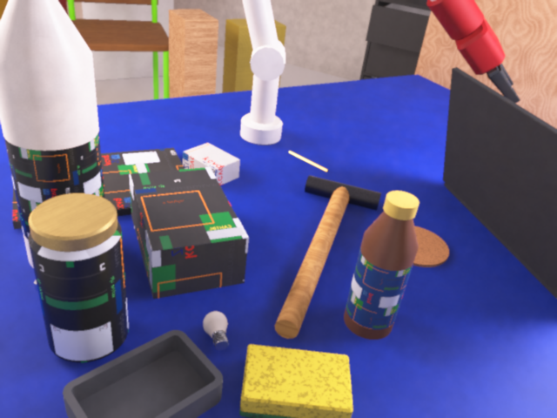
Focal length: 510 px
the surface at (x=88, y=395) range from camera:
435 mm.
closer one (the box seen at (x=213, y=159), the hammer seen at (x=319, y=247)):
The hammer.
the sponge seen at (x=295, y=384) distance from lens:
444 mm.
